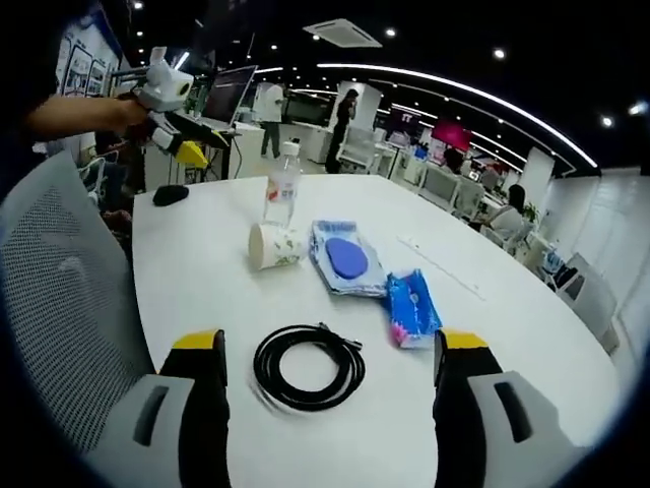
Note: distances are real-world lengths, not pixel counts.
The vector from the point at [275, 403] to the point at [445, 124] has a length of 137.1 in.
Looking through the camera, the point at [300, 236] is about 13.6 in away.
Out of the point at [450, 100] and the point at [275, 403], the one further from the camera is the point at [450, 100].
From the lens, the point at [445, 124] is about 98.6 in away.
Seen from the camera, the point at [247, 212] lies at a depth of 18.4 in.
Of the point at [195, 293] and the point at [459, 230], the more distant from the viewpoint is the point at [459, 230].
